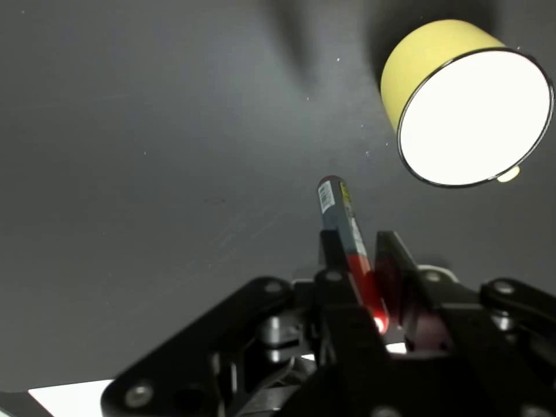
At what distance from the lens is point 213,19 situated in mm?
308

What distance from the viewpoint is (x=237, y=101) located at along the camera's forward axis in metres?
0.35

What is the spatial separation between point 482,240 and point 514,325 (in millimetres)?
369

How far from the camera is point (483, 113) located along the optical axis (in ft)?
0.86

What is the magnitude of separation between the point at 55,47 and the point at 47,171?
11.8 cm

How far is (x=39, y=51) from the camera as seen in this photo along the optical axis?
1.056 feet

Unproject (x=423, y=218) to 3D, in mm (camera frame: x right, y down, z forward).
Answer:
(148, 10, 429)

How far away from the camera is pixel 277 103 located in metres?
0.35

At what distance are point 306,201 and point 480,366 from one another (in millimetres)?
332

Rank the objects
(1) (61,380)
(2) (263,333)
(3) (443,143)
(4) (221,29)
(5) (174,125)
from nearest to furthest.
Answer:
(2) (263,333) → (3) (443,143) → (4) (221,29) → (5) (174,125) → (1) (61,380)

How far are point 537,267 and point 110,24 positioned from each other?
1.604 feet

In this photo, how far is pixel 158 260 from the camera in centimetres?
46.0

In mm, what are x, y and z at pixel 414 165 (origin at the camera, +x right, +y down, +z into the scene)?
(92, -29, 285)

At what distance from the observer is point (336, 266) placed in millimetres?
139

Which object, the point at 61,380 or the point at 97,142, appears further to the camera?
the point at 61,380

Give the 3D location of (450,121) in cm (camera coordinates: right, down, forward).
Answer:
(10.8, -5.5, 26.6)

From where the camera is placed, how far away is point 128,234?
0.44 meters

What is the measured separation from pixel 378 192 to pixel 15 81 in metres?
0.32

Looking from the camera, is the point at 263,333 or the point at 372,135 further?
the point at 372,135

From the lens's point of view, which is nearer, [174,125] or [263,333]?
[263,333]

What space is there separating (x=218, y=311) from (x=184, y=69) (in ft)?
0.87

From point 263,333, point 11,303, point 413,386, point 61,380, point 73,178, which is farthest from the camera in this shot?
point 61,380

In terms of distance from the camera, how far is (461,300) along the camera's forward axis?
0.370 ft
